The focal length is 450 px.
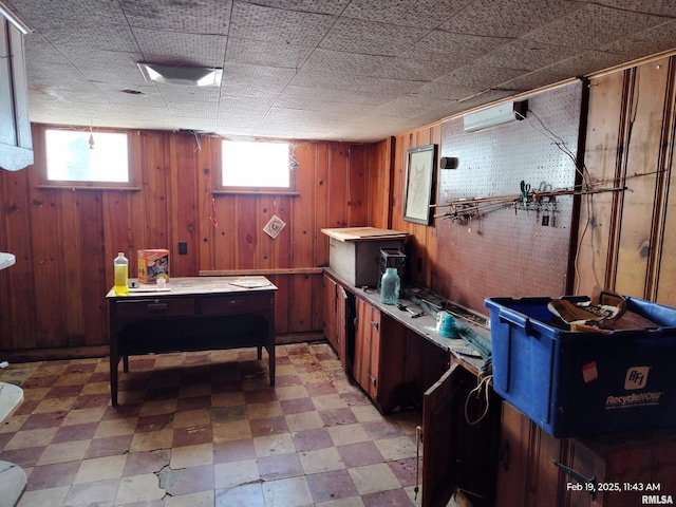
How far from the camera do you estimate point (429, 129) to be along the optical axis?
3.39 metres

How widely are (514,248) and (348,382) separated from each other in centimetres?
183

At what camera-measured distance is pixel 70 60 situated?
1972 mm

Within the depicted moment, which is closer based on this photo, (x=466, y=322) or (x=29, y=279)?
(x=466, y=322)

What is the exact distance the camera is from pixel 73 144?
394cm

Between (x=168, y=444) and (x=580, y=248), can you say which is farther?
(x=168, y=444)

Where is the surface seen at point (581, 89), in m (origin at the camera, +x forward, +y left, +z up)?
(2.01, -1.09, 0.74)

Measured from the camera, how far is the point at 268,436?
282 cm

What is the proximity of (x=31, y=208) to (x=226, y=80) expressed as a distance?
106 inches

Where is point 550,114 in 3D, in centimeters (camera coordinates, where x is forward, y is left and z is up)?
(218, -103, 68)

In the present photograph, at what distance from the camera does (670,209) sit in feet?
5.38

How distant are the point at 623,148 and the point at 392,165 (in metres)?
2.37

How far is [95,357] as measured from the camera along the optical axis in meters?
4.09

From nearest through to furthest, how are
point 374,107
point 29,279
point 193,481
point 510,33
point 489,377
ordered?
point 510,33 < point 489,377 < point 193,481 < point 374,107 < point 29,279

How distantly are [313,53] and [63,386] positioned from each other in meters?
3.21

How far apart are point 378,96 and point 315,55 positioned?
30.7 inches

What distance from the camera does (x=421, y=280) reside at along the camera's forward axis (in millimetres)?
3559

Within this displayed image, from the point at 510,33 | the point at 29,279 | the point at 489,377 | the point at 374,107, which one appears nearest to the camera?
the point at 510,33

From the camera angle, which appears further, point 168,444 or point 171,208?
point 171,208

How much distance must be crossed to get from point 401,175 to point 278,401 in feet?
6.95

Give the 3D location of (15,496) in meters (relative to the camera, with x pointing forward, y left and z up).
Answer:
(1.67, 1.20, -0.91)

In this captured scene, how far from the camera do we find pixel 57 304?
4031 millimetres

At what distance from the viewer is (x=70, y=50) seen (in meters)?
1.83
